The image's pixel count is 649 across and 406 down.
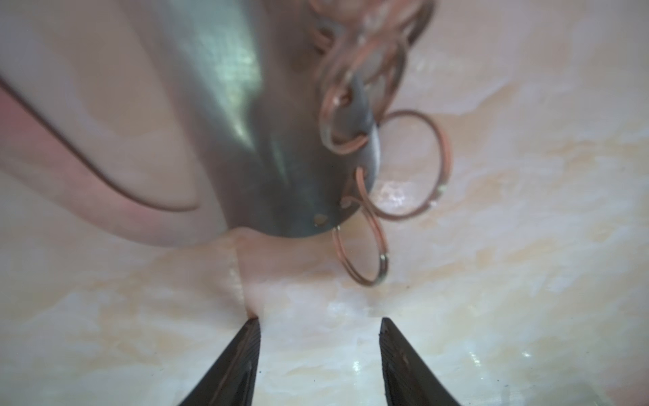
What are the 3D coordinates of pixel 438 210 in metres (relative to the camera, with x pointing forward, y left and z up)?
(0.075, -0.039, -0.004)

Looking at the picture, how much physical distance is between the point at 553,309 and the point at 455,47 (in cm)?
14.1

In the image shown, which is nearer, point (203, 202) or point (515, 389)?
point (203, 202)

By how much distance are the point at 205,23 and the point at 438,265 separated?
0.330 ft

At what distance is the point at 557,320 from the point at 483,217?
0.339 ft

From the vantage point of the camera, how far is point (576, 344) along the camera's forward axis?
0.143m

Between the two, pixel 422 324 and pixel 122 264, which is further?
pixel 422 324

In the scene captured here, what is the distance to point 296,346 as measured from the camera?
0.113 m

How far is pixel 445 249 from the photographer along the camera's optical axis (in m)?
0.086

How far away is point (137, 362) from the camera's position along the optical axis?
4.21 inches

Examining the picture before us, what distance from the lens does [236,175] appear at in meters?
0.061

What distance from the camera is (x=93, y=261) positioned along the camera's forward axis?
0.073m

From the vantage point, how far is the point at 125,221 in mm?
66

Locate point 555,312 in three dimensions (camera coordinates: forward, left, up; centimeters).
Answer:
(11.9, -12.4, -5.6)

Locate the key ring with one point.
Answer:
(384,261)

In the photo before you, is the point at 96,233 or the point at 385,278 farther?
the point at 385,278

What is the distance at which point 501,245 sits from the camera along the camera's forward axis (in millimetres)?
87

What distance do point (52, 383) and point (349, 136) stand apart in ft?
0.582
